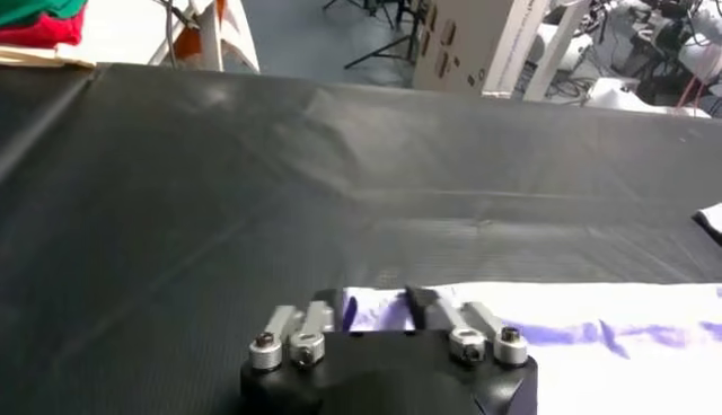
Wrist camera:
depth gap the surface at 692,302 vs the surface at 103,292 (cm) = 4.5
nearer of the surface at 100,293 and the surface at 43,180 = surface at 100,293
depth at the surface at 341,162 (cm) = 32.1
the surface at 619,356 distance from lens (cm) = 22.2
